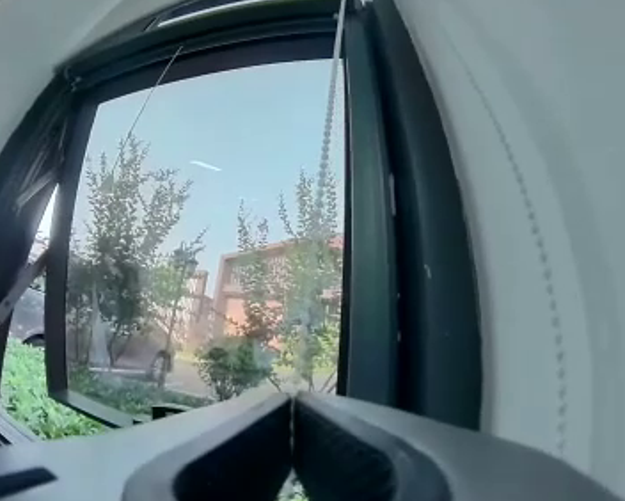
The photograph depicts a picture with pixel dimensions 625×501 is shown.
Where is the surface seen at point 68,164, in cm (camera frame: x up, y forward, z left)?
(21.4, 48.4, 58.1)

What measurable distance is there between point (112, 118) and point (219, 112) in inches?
12.01

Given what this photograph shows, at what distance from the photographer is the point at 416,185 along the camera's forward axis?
20.3 centimetres

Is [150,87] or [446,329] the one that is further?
[150,87]

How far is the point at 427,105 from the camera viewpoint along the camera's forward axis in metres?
0.230

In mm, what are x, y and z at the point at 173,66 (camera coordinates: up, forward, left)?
(386, 453, 283)

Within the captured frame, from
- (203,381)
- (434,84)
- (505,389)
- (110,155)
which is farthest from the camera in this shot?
(110,155)

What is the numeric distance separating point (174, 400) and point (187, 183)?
0.402 meters

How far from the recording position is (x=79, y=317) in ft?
1.516

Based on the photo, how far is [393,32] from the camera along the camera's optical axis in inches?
11.31

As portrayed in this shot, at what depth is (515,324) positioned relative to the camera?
0.388 feet

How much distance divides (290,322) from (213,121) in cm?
40.3

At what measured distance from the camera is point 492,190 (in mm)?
148

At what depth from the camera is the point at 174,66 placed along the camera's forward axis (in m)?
0.453

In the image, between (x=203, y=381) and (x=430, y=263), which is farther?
(x=203, y=381)

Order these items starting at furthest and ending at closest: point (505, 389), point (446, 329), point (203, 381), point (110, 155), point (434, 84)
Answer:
point (110, 155), point (203, 381), point (434, 84), point (446, 329), point (505, 389)

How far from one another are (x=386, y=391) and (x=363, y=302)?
2.70 inches

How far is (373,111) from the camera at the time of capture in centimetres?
27.9

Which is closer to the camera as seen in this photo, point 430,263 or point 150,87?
point 430,263

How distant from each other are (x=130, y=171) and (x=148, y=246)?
17.7cm

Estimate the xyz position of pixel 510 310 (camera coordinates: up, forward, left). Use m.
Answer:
(-0.031, 0.125, -0.106)

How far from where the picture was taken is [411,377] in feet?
0.561

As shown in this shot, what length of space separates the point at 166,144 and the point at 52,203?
0.328m
